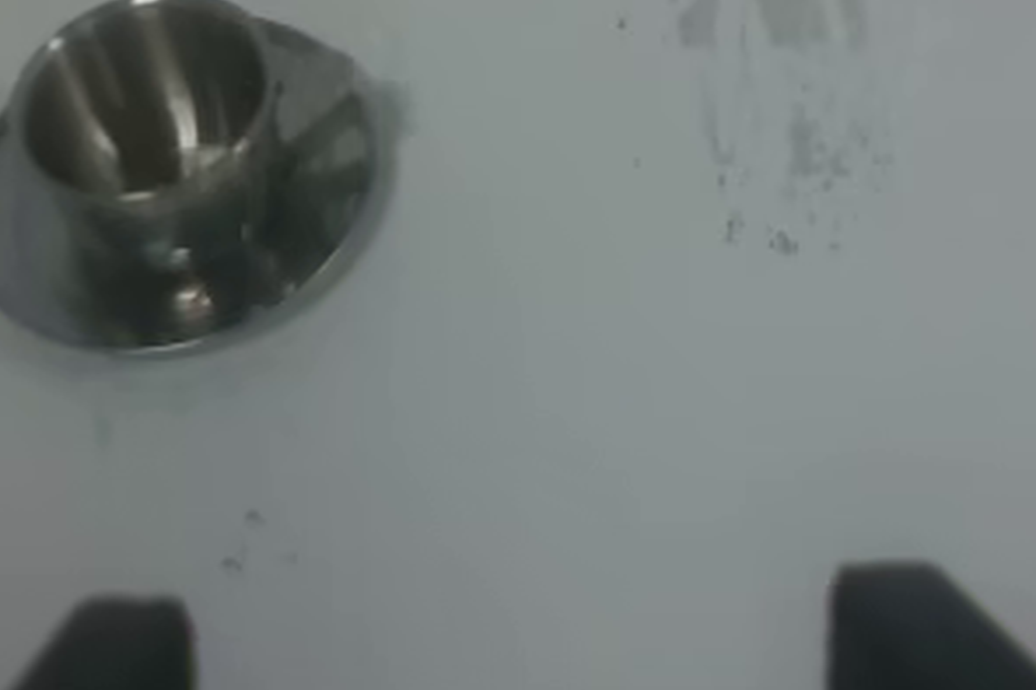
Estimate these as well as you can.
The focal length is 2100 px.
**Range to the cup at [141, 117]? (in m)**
Maybe 0.460 m.

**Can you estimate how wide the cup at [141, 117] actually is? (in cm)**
Approximately 5.5 cm.

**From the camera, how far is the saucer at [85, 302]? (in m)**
Its depth is about 0.448 m.

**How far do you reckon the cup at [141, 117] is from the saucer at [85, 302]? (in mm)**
My estimate is 43 mm.

